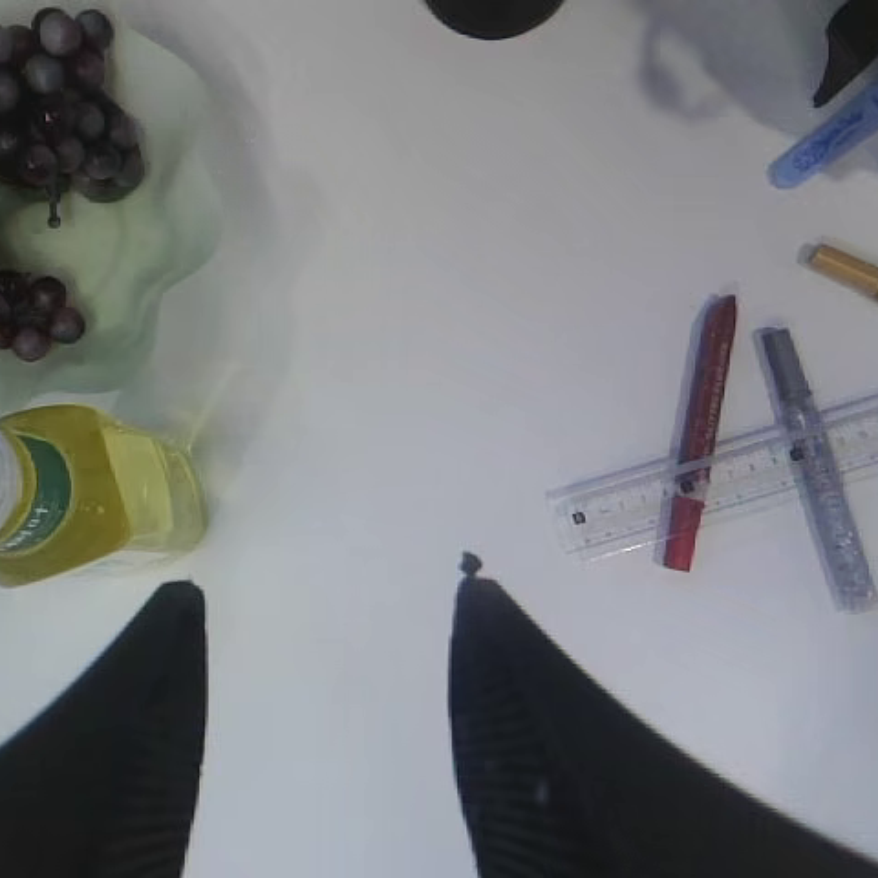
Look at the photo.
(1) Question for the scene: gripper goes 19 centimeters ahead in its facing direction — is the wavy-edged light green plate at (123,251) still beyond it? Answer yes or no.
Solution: yes
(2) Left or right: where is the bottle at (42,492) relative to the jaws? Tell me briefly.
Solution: Left, that's it.
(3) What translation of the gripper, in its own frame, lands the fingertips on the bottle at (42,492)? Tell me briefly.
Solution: It's 8.8 centimeters left, 5.4 centimeters down and 15.6 centimeters forward.
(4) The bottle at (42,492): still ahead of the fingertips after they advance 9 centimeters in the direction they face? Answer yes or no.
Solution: yes
